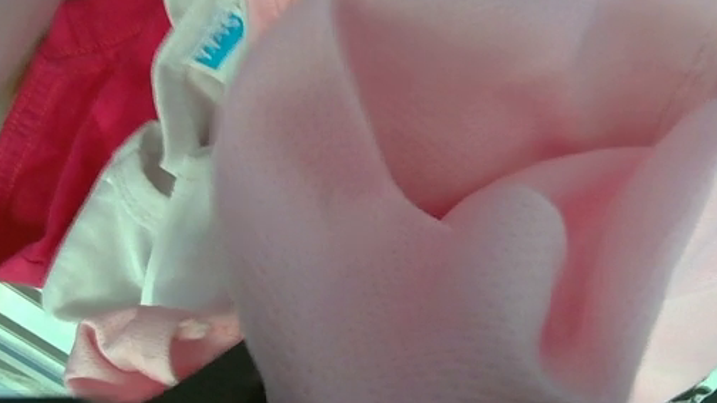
- left or right the pink cloth seen at 133,353: left
